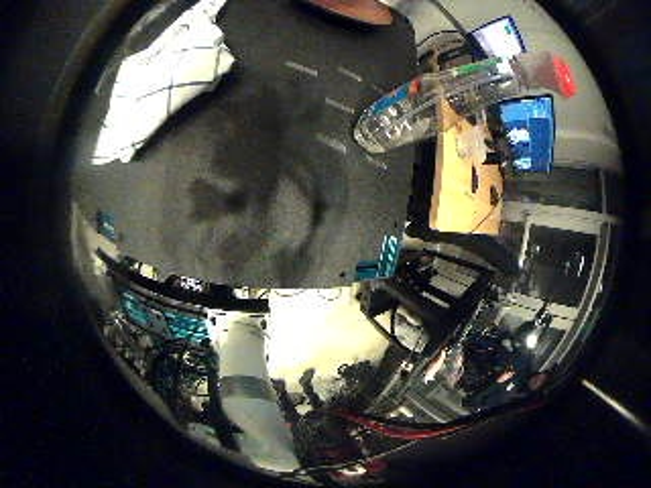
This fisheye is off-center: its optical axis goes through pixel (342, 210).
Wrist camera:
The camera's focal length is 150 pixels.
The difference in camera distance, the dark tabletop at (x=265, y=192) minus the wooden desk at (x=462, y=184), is -275 mm.
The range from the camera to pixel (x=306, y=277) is 202 mm.
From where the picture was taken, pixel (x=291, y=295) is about 1055 mm away.
